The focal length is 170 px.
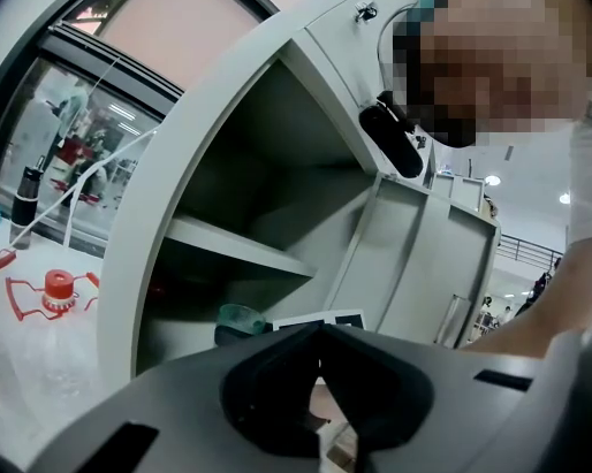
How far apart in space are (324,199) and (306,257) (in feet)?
0.435

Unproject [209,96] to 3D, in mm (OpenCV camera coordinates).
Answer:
(-64, -100, 100)

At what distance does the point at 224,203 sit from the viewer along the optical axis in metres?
0.520

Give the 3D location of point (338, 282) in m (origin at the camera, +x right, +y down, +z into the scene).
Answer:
(0.069, 0.077, 0.276)

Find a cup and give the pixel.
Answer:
(240, 317)

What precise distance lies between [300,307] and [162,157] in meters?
0.309

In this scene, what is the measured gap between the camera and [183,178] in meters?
0.119

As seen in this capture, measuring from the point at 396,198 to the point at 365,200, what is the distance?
0.184 feet

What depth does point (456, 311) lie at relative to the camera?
0.681 feet

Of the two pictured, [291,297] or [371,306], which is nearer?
[371,306]

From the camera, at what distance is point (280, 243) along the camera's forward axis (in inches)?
16.61

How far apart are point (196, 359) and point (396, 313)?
27.8 cm

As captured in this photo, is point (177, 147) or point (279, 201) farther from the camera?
point (279, 201)

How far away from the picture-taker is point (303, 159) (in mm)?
428

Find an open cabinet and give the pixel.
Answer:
[141, 224]

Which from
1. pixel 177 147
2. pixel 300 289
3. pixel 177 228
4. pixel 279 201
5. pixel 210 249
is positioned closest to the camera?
pixel 177 147

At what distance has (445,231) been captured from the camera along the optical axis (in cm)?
23.3

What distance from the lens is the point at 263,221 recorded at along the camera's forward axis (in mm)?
507

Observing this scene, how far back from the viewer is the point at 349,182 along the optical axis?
341mm
